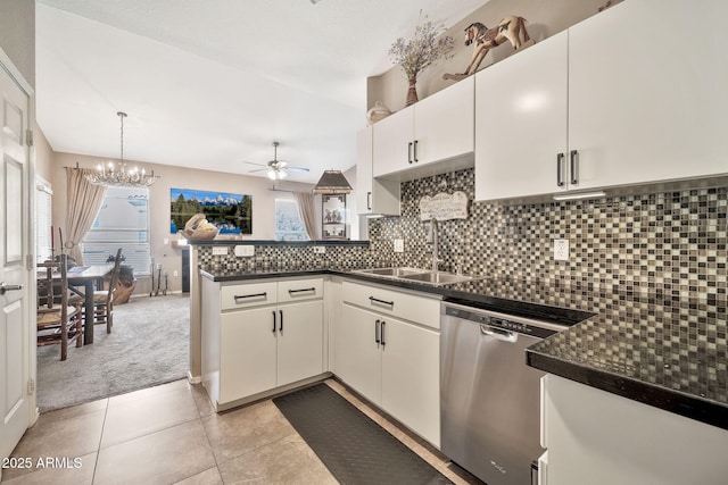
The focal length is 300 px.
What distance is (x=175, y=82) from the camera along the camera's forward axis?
352cm

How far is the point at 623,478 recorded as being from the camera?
0.57 metres

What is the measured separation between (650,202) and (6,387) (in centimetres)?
327

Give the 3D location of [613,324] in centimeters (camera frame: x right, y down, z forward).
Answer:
(77, 25, 93)

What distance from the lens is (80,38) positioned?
2752 mm

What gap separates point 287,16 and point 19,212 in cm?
205

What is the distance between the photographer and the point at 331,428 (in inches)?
73.4

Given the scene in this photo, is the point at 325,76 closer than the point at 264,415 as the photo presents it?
No

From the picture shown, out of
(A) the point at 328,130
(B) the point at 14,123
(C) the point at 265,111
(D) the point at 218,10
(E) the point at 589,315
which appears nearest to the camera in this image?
(E) the point at 589,315

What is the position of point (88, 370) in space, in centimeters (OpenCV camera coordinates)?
(-241, 113, 266)

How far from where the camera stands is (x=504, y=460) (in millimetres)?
1287

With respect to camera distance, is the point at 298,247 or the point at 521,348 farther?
the point at 298,247

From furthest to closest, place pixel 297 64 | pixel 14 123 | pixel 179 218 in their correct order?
1. pixel 179 218
2. pixel 297 64
3. pixel 14 123

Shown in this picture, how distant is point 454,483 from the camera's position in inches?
57.7

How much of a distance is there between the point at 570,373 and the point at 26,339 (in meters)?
2.73

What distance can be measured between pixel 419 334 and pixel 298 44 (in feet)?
7.82

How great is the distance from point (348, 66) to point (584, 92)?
2040 mm

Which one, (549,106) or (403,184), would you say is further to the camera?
(403,184)

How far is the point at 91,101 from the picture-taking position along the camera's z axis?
3.89 meters

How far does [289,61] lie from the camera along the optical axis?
2672 millimetres

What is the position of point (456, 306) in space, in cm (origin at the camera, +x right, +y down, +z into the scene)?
(45, 31, 148)

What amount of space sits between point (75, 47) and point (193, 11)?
1768 mm

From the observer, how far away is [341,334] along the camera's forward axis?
2330 millimetres
